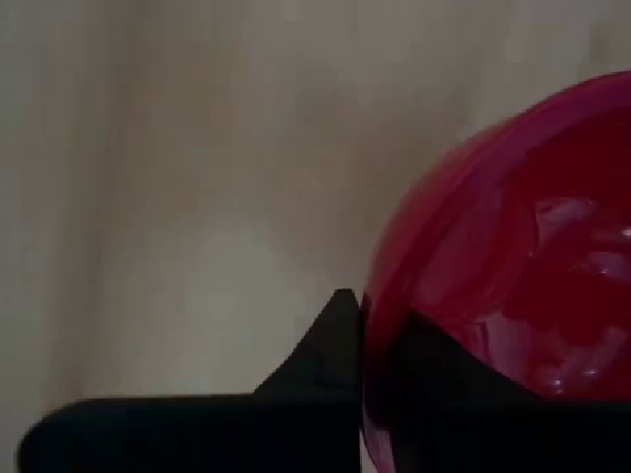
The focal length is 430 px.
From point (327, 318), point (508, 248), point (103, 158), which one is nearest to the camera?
point (327, 318)

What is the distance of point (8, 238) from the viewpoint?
0.152 metres

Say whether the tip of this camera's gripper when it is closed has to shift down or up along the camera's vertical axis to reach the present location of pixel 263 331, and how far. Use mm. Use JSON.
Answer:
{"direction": "down", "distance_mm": 22}

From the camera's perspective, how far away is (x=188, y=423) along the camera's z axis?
0.116 feet

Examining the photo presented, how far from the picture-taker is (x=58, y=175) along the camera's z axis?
0.151m

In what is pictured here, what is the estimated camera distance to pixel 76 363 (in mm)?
170

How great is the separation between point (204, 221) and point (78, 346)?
0.225 ft

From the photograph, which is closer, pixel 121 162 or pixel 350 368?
pixel 350 368

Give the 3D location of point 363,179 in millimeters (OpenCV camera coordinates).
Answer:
(21, -24, 182)

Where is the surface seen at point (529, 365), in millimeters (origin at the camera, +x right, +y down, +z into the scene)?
(69, 42, 132)

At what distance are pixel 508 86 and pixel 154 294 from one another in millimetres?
178

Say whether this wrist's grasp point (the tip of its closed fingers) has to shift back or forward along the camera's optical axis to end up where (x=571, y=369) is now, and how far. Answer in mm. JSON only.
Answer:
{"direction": "forward", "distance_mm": 27}

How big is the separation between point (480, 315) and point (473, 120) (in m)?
0.101

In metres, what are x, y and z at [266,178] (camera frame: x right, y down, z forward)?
(-0.019, -0.023, 0.171)

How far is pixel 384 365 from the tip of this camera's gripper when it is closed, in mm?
22

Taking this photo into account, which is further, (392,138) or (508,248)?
(392,138)

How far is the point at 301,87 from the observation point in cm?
16.5

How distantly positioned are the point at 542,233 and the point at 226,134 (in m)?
0.115

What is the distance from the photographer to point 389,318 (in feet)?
0.274

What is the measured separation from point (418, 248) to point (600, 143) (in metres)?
0.069

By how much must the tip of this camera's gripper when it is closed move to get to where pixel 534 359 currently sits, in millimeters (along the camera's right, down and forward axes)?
(54, 20, 24)

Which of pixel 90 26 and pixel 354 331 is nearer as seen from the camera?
pixel 354 331

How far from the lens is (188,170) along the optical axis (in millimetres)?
162

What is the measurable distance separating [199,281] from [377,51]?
0.117 metres

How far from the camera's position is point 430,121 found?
7.23 inches

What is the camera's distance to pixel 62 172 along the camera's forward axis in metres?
0.151

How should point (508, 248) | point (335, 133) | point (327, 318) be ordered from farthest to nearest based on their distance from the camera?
point (335, 133) → point (508, 248) → point (327, 318)
